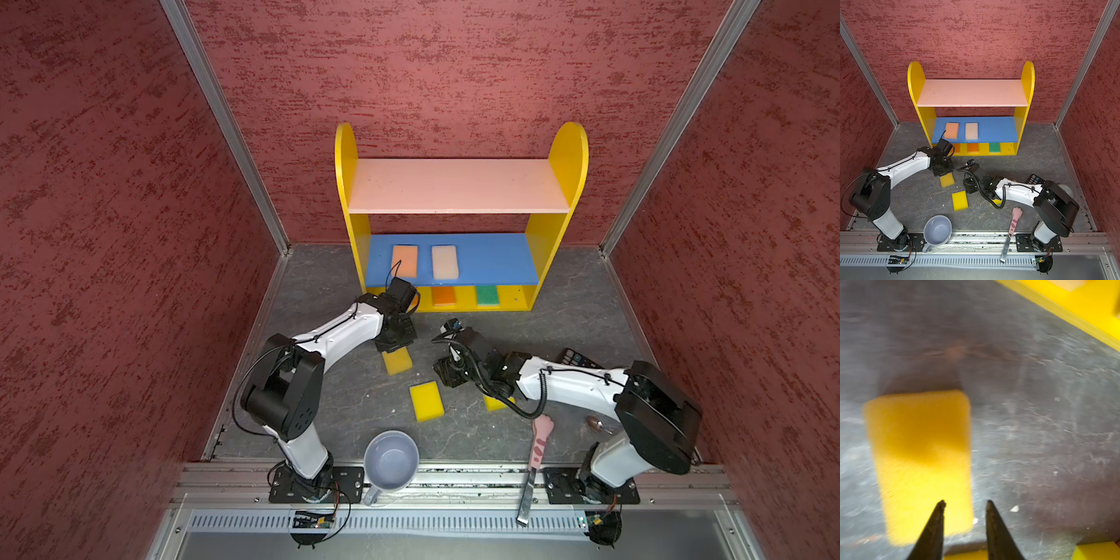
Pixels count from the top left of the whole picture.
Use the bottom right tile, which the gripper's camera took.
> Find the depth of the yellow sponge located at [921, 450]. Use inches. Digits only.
4.2
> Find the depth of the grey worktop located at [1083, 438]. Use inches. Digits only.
7.4
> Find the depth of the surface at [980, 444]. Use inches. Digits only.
6.0
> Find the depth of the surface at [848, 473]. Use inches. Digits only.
4.9
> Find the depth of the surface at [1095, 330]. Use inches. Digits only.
5.9
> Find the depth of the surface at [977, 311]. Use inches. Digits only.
4.9
